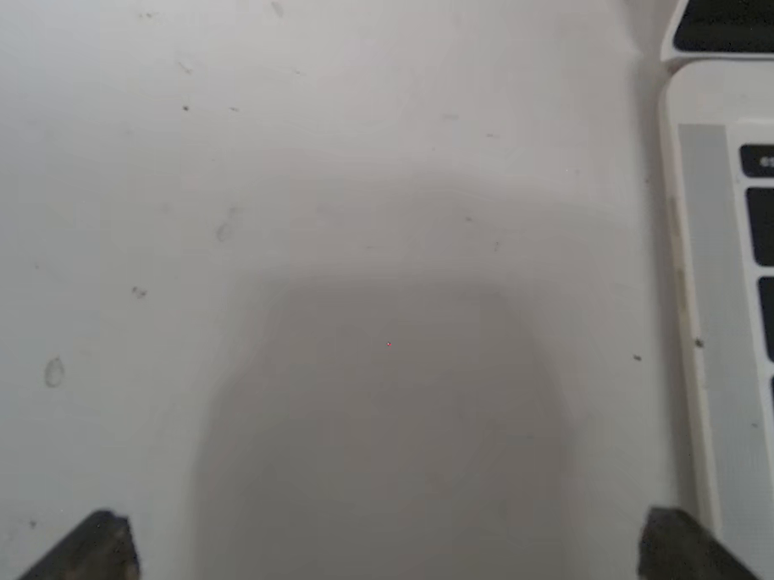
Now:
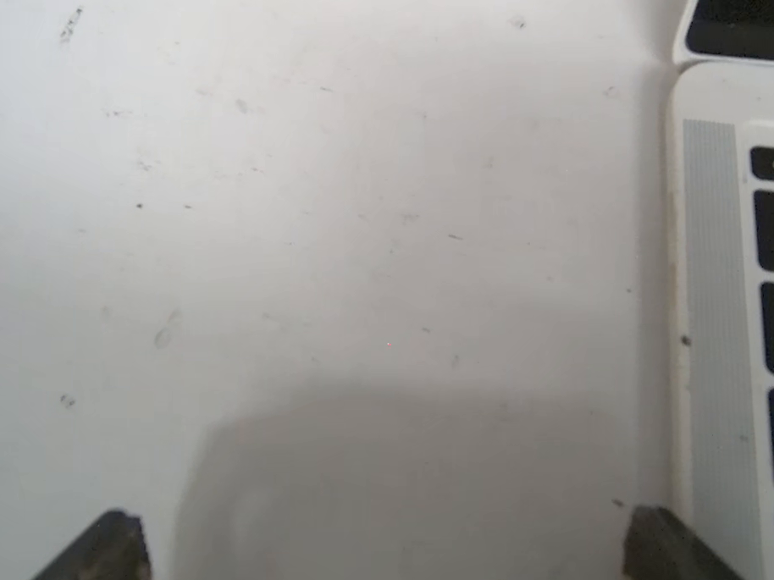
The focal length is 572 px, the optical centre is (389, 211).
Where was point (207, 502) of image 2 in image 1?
[280, 375]
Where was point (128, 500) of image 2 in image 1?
[207, 377]
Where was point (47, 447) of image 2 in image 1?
[123, 334]
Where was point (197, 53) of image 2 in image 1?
out of view
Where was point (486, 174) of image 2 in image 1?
[519, 78]
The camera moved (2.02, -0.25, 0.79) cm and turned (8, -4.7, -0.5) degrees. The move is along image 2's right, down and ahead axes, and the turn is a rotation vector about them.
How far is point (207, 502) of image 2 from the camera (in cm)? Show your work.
Same point in image 1: (280, 375)
Lens distortion: small, but non-square pixels can throw off triangulation
Estimated depth ~ 10.5 cm
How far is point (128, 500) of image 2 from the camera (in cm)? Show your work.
Same point in image 1: (207, 377)
Lens distortion: small, but non-square pixels can throw off triangulation
Estimated depth ~ 10.6 cm
